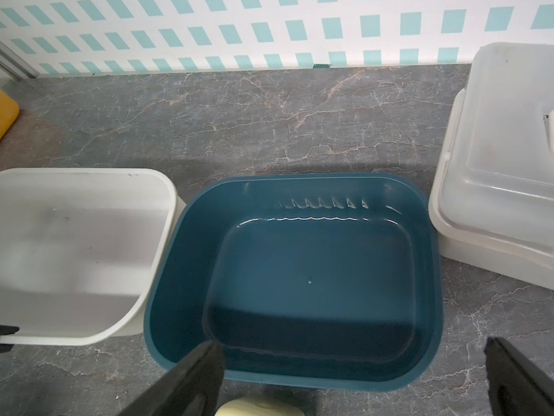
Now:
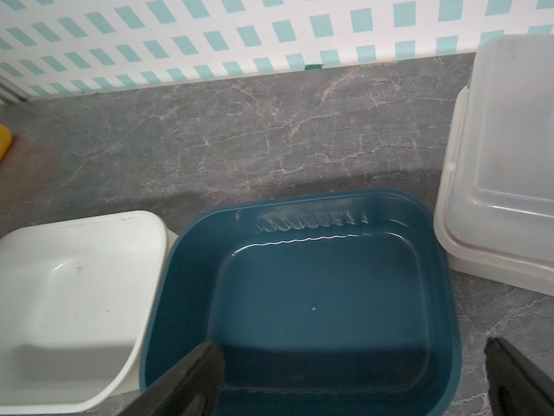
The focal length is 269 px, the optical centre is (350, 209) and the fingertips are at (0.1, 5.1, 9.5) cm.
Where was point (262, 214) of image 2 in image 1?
[269, 189]
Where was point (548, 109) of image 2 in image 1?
[533, 107]
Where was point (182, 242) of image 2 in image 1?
[192, 206]
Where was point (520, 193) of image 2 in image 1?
[506, 173]
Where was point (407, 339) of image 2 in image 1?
[395, 316]
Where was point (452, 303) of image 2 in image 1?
[440, 285]
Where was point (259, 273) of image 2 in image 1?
[261, 246]
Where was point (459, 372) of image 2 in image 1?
[438, 343]
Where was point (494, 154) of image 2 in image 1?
[485, 142]
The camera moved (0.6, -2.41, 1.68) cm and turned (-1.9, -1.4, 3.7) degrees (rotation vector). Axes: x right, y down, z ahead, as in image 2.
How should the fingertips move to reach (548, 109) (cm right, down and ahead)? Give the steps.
Same point in image 1: (533, 107)
Lens distortion: small
With the camera's turn undone = (533, 107) rotated by (1.9, 1.4, -3.7) degrees = (538, 83)
Shift in y = 83 − 109 = -26 px
Pixels from centre = 83 − 209 = -126 px
Depth = (focal length × move down − pixels from centre × move ahead) ÷ shift = (269 × (-2.41) − (-126) × 1.68) ÷ (-26) = (-648.29 − (-211.68)) ÷ (-26) = -436.61 ÷ (-26) = 16.8 cm
Right of the camera ≈ 12.4 cm
Down from the camera ≈ -5.8 cm
Offset = (right, down, depth) − fingertips = (12.4, -5.8, 16.8) − (0.1, 5.1, 9.5) = (12.3, -10.9, 7.3) cm
Between the fingers? no
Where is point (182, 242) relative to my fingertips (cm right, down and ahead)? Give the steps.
Same point in image 1: (192, 206)
Lens distortion: small, but non-square pixels can throw off triangulation
Depth by eye ≈ 25.5 cm
Right of the camera ≈ -16.0 cm
Down from the camera ≈ 2.9 cm
Offset = (right, down, depth) − fingertips = (-16.0, 2.9, 25.5) − (0.1, 5.1, 9.5) = (-16.1, -2.2, 16.0) cm
Between the fingers? no
